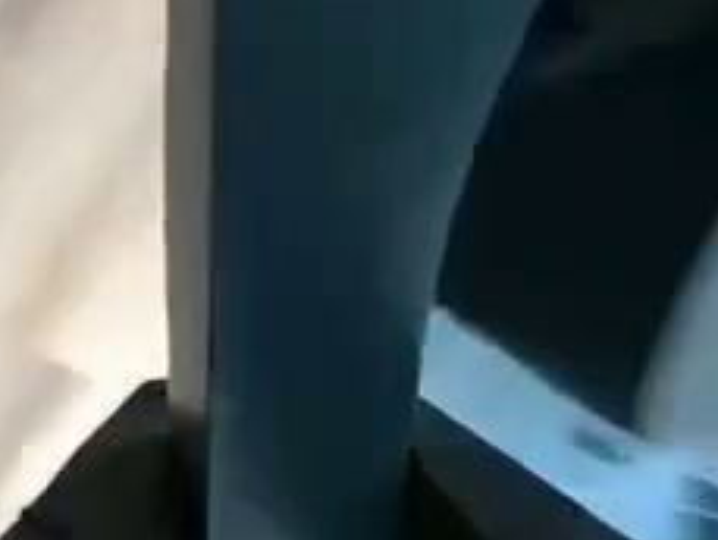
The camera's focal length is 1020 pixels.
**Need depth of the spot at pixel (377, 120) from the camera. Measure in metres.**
0.074 metres

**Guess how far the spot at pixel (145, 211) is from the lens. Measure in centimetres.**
27.4 centimetres

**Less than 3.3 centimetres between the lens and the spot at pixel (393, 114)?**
no

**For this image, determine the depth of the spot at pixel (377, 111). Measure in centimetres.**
7.3 centimetres

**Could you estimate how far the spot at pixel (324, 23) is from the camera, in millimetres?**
69 millimetres

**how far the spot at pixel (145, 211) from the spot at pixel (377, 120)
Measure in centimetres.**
20.9 centimetres

